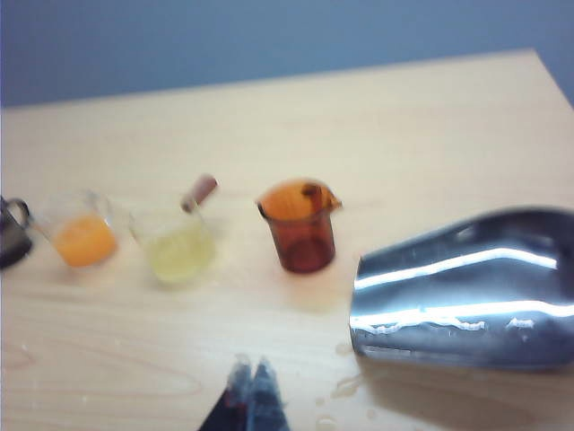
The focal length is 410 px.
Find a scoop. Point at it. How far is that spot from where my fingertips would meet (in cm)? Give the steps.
Where the fingertips would meet: at (254, 373), depth ~ 9.6 cm
Scoop: at (462, 287), depth ~ 27.5 cm
Ahead = object depth - fingertip depth = 27.5 - 9.6 = 17.9 cm
Right of the fingertips ~ 12.3 cm
Down from the fingertips ~ 1.2 cm
Total distance = sqrt(ahead**2 + right**2 + down**2) = sqrt(17.9**2 + 12.3**2 + 1.2**2) = 21.8 cm
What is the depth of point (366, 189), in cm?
41.7
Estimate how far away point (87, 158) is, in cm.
61.5
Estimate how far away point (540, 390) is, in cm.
23.2
